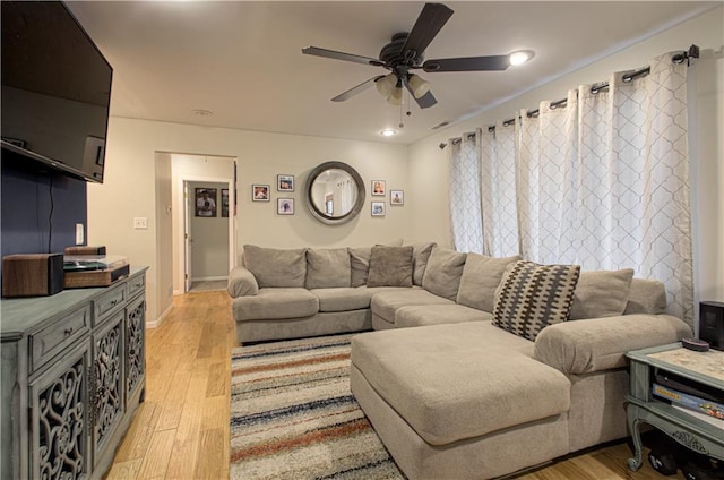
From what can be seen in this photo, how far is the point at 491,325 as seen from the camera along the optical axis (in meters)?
2.31

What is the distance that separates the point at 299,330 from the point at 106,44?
268 cm

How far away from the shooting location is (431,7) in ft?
4.53

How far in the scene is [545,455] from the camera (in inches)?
58.8

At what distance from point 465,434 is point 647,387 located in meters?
0.98

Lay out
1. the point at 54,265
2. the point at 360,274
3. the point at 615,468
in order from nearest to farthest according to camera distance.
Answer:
the point at 54,265 → the point at 615,468 → the point at 360,274

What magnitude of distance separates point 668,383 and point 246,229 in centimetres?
396

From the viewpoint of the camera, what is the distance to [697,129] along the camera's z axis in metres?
1.86

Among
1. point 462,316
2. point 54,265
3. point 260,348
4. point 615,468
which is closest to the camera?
point 54,265

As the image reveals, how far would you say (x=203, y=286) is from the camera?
6395 mm

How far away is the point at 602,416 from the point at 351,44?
2.54 m

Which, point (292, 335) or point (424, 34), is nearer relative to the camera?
point (424, 34)

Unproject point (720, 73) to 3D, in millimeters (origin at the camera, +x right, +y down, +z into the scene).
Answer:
(1928, -898, 1772)

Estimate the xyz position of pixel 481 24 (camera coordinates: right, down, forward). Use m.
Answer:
(0.69, -1.25, 1.92)

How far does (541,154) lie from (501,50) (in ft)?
3.03

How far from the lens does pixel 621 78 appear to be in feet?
6.98

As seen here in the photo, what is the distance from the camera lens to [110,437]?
61.5 inches

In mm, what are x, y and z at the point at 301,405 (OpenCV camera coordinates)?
(-391, 1071, 2127)

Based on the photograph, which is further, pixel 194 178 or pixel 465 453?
pixel 194 178

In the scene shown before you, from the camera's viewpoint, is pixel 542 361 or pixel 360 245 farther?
pixel 360 245

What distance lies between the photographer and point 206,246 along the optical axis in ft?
23.2

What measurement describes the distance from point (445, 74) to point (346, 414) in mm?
2552

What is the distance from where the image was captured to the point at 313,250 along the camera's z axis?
4.02 meters
